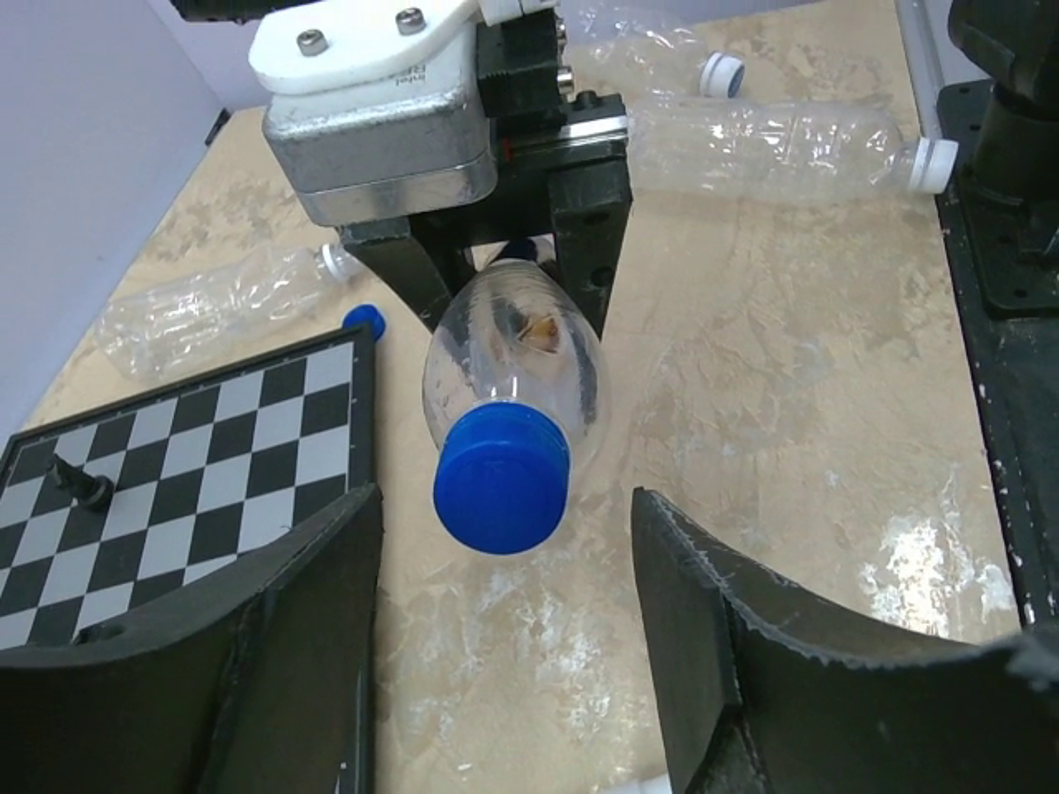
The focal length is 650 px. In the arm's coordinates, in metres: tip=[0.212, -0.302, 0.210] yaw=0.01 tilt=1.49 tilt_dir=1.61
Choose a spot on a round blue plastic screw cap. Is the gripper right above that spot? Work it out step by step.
Round blue plastic screw cap: at (366, 313)
Going straight down, the gripper lands at: (504, 508)
Offset right in the picture ≈ -0.176 m
Offset up in the picture ≈ 0.269 m
Picture right, in the arm's axes = (cos(yaw), sin(yaw)) = (cos(0.01), sin(0.01)) = (1.000, 0.010)
Picture up, in the arm's axes = (-sin(yaw), cos(yaw)) = (-0.010, 1.000)
Move = offset right · picture right + offset up · picture up = -0.176 · (1.000, 0.010) + 0.269 · (-0.010, 1.000) = (-0.179, 0.267) m
New position = tip + move = (0.212, -0.302) + (-0.179, 0.267) = (0.033, -0.035) m
Distance to move = √((-0.179)² + 0.267²) = 0.321 m
Lined up (within 0.02 m)? 0.321 ≥ 0.02, so no
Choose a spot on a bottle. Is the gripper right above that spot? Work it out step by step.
Bottle: at (517, 389)
Going straight down, the gripper lands at: (504, 508)
Offset right in the picture ≈ 0.005 m
Offset up in the picture ≈ 0.027 m
Picture right, in the arm's axes = (cos(yaw), sin(yaw)) = (cos(0.01), sin(0.01)) = (1.000, 0.010)
Picture up, in the arm's axes = (-sin(yaw), cos(yaw)) = (-0.010, 1.000)
Move = offset right · picture right + offset up · picture up = 0.005 · (1.000, 0.010) + 0.027 · (-0.010, 1.000) = (0.005, 0.027) m
New position = tip + move = (0.212, -0.302) + (0.005, 0.027) = (0.217, -0.275) m
Distance to move = √(0.005² + 0.027²) = 0.027 m
Lined up (within 0.02 m)? 0.027 ≥ 0.02, so no
